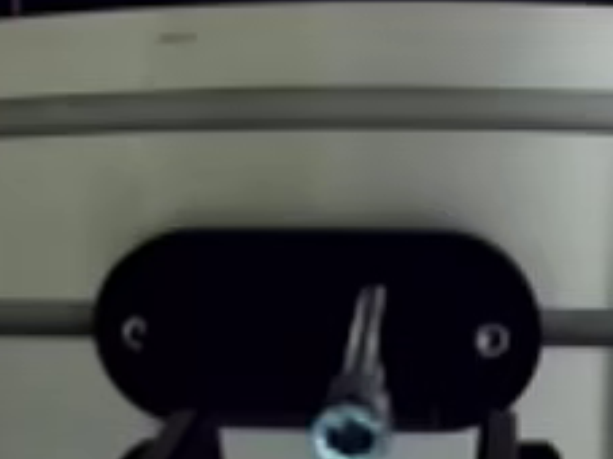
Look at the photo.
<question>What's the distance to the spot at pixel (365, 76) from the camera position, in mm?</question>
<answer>The spot at pixel (365, 76) sits about 230 mm away.</answer>
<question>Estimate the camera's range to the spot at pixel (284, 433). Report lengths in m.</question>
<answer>0.249 m or so.</answer>
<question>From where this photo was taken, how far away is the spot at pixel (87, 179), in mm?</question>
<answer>About 247 mm from the camera.</answer>
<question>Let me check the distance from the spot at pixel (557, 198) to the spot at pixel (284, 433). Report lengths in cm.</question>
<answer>That's roughly 8.6 cm.</answer>
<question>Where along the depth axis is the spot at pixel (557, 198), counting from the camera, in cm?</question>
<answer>The camera is 22.8 cm from the spot at pixel (557, 198).</answer>
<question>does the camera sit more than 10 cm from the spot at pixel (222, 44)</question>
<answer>Yes.</answer>
